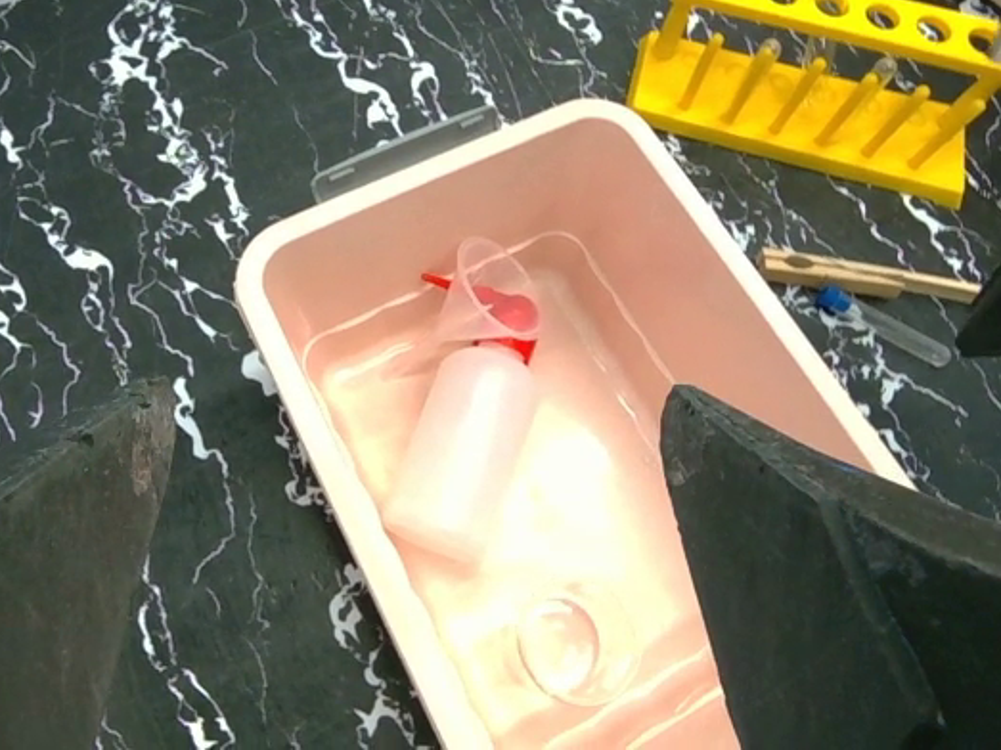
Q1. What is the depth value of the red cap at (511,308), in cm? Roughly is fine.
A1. The depth is 47 centimeters.

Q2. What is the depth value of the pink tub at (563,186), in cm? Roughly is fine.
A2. The depth is 45 centimeters.

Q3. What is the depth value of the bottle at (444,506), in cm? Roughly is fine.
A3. The depth is 41 centimeters.

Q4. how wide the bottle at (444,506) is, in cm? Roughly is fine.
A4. Maybe 6 centimeters.

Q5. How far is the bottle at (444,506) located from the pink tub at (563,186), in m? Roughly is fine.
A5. roughly 0.18 meters

